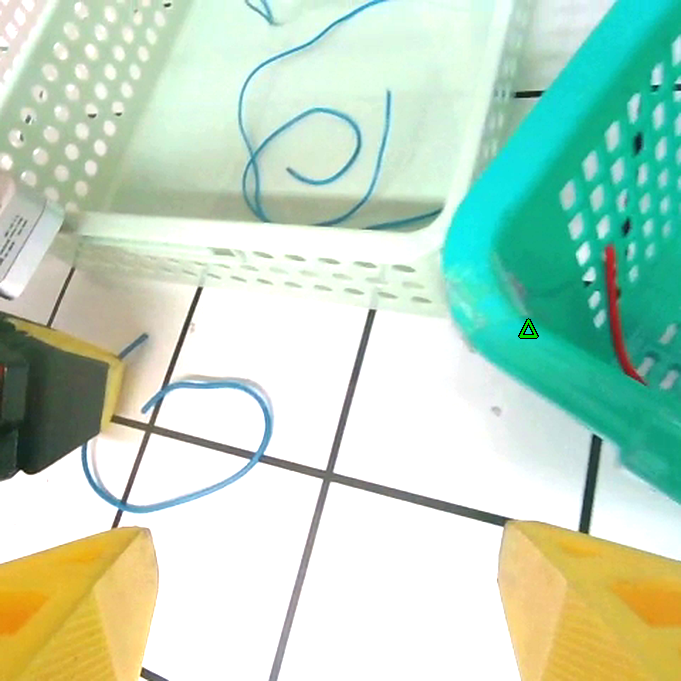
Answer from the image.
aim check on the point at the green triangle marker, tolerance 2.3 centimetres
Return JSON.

{"result": false}

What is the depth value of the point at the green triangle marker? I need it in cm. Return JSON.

{"result_cm": 12.5}

